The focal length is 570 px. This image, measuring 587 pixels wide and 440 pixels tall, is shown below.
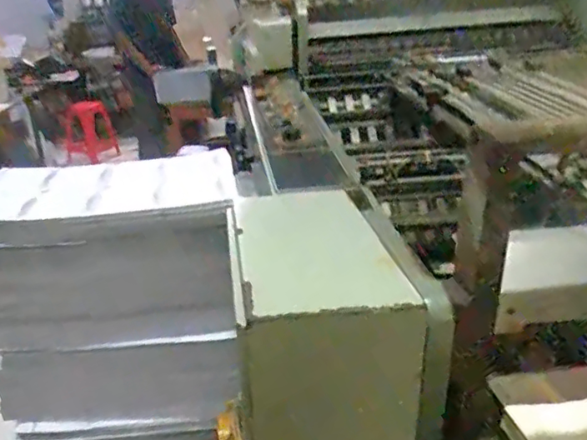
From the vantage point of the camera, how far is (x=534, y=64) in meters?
1.47

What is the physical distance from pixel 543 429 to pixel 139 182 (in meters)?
0.80

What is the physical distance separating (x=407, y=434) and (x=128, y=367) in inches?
20.96

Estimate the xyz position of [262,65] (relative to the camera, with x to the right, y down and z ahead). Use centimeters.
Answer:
(-8.0, -36.6, 138.8)

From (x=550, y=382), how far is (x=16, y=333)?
2.533 ft

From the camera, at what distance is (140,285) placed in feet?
2.90

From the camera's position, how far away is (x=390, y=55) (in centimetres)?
159.3

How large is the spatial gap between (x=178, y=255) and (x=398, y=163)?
0.38 m

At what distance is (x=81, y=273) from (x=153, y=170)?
30.4 cm

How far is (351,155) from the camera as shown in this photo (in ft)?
3.84

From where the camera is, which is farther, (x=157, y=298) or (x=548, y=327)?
(x=157, y=298)

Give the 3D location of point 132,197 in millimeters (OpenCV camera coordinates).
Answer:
(-322, -45, 1108)

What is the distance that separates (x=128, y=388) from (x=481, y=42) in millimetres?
1213

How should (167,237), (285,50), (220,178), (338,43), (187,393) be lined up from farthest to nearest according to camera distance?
(338,43) → (285,50) → (220,178) → (187,393) → (167,237)

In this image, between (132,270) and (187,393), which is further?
(187,393)

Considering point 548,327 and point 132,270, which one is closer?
point 548,327

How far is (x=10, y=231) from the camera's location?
2.687ft

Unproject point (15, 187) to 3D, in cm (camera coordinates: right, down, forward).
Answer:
(-50.3, -6.0, 98.5)

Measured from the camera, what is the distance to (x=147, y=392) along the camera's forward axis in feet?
3.15

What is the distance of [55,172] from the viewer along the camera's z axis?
107.9 centimetres

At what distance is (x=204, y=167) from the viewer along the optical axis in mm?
1136

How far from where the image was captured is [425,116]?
1.22 meters

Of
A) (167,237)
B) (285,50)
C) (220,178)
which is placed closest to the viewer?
(167,237)
